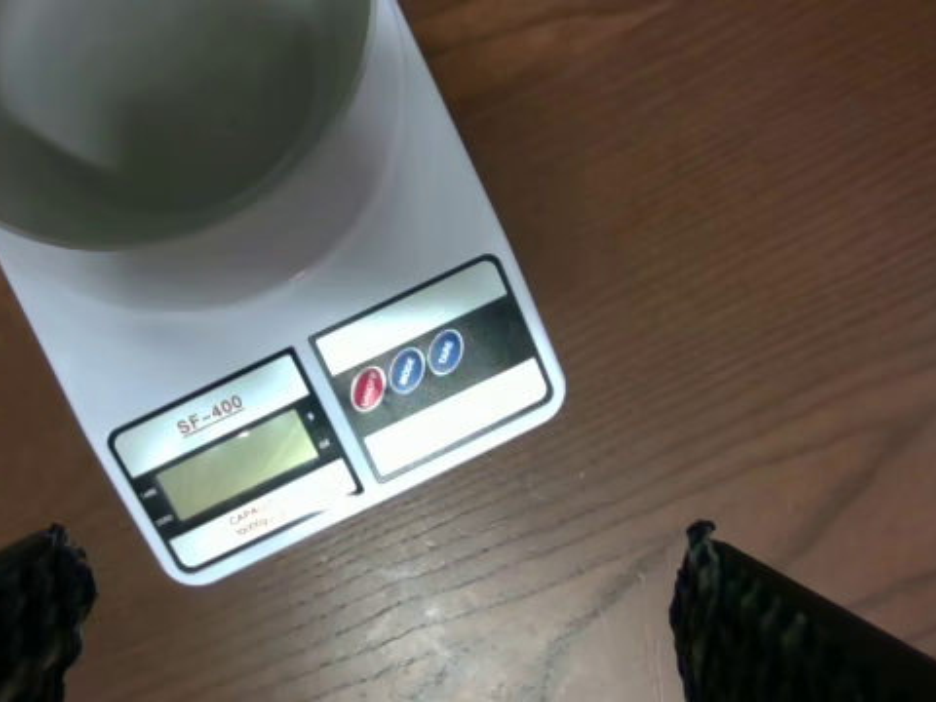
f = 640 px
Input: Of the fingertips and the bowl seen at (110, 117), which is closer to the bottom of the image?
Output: The fingertips are nearer the bottom of the image than the bowl seen at (110, 117).
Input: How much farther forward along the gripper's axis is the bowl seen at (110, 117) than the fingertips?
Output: 12.5 cm more.
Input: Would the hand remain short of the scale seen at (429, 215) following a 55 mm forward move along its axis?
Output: Yes
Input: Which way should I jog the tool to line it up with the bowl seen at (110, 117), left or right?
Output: Left.
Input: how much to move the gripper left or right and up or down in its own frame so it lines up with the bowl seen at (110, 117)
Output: Shift 8.1 cm to the left and 5.3 cm up.
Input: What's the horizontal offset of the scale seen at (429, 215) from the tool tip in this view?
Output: About 1.4 cm to the right.
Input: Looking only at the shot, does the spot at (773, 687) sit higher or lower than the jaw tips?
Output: The spot at (773, 687) is lower in the shot.
